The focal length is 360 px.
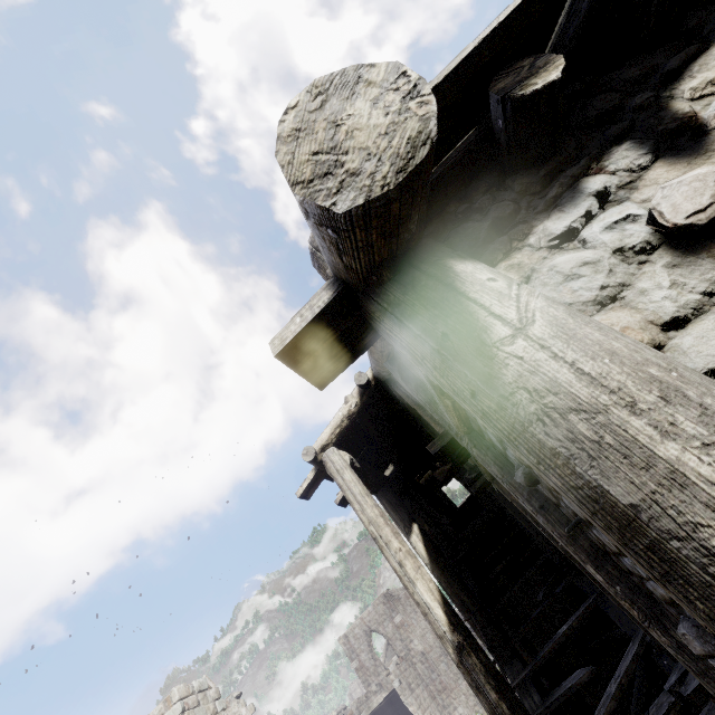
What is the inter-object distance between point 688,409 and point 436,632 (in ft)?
18.7

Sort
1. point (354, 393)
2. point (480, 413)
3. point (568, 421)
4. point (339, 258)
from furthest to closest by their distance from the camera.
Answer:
point (354, 393), point (339, 258), point (480, 413), point (568, 421)

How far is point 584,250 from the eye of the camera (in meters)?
1.48

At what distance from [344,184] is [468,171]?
1.13 metres

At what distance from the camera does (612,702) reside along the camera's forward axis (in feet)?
15.7

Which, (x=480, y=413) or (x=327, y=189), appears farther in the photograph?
(x=480, y=413)

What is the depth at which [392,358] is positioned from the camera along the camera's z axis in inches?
175

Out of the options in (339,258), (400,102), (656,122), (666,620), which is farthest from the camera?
(666,620)

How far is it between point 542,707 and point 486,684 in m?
1.72

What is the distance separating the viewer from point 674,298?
124 centimetres

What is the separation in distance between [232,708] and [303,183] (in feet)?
75.8

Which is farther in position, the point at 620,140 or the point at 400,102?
the point at 620,140

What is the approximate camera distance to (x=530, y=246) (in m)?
1.60

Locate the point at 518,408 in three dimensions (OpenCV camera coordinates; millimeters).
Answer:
(541, 170, 1197)

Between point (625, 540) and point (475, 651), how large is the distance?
5219mm

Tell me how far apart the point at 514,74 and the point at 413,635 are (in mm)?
38127

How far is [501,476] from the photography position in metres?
3.35

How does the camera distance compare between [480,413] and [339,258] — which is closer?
[480,413]

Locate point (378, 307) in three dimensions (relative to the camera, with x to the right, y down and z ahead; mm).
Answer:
(100, -241, 1735)

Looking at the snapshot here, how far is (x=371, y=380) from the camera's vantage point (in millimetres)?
7566

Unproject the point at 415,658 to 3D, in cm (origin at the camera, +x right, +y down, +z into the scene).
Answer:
(475, 2486, 2952)

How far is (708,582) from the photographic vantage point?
85 centimetres

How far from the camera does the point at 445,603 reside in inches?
207
